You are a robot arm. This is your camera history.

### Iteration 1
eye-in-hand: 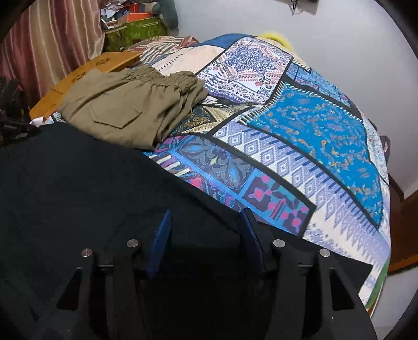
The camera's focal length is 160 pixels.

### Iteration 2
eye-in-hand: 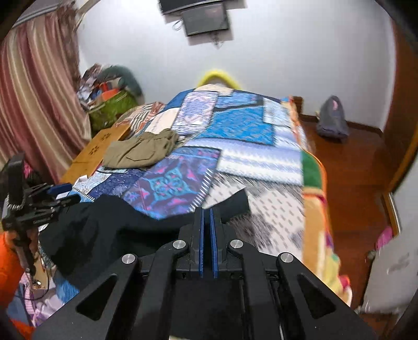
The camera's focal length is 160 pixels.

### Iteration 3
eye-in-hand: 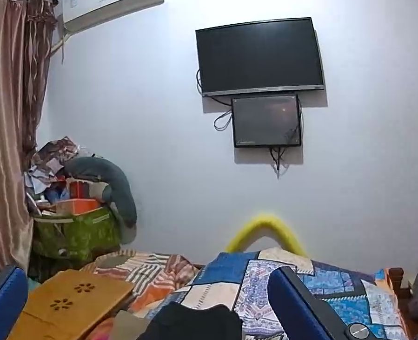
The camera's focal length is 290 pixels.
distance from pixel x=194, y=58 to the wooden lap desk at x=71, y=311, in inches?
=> ~63.4 inches
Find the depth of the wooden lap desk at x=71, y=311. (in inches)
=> ~29.7 inches
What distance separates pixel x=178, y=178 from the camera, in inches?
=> ~74.2 inches
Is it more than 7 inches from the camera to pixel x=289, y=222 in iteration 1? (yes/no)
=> no
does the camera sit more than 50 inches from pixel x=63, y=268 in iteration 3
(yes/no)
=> yes
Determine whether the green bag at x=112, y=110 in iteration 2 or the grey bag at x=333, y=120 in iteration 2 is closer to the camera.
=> the grey bag
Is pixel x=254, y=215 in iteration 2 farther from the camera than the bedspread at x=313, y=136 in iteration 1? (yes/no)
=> yes
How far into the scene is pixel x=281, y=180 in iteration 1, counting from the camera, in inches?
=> ~5.4 inches
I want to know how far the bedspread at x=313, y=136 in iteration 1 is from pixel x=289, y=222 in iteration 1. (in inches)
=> ~5.1 inches
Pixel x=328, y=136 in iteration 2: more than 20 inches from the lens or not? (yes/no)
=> yes
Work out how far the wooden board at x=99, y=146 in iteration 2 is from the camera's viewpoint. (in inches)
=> ~33.2 inches
